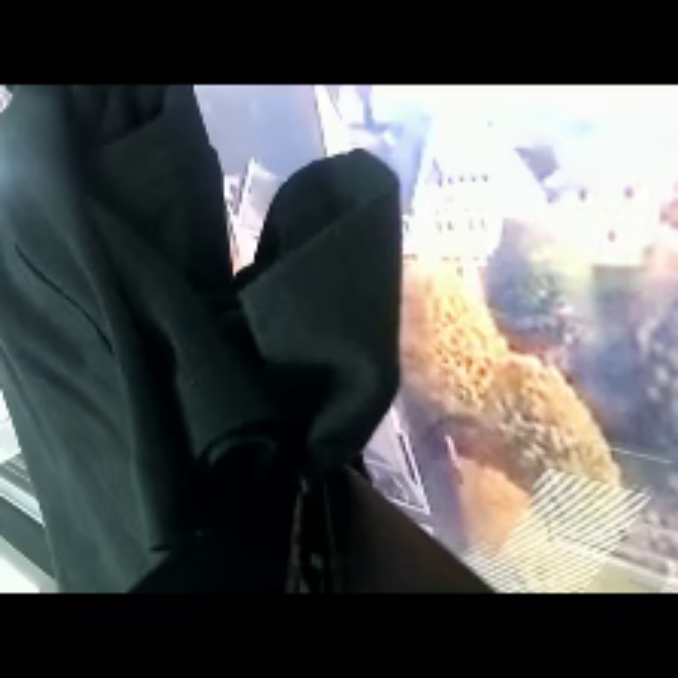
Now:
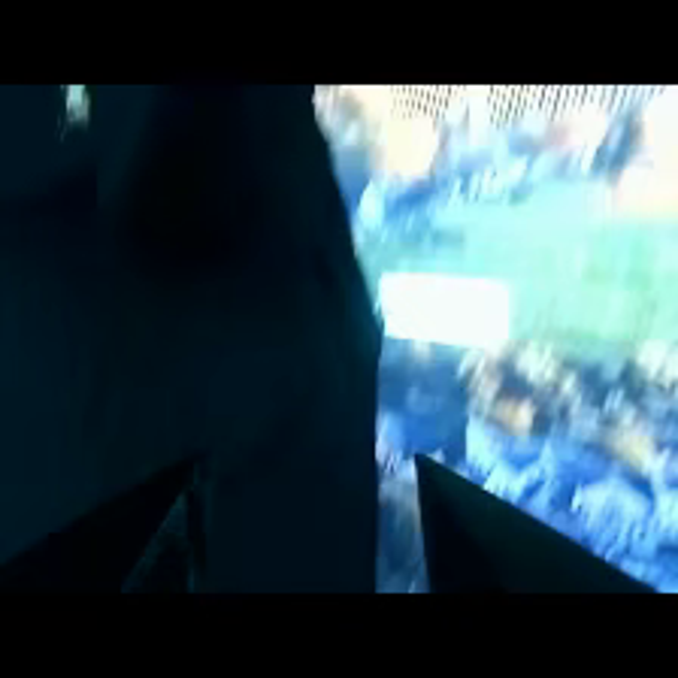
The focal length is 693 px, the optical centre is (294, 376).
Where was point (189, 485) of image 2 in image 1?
on the gripper
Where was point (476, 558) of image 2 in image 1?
on the gripper
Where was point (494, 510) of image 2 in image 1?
on the gripper
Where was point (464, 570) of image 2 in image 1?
on the gripper
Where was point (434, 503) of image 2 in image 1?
on the gripper
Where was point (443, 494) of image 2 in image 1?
on the gripper
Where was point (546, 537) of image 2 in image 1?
on the gripper
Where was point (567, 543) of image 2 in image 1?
on the gripper
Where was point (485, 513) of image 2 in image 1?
on the gripper
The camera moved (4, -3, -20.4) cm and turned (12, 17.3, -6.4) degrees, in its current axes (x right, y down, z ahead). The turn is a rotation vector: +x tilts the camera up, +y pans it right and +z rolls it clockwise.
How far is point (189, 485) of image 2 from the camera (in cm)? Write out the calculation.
Same point in image 1: it moves with the camera, so can't triangulate
Depth by eye ≈ 14.2 cm
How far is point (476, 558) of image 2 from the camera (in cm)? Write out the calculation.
Same point in image 1: it moves with the camera, so can't triangulate
Depth by eye ≈ 12.4 cm
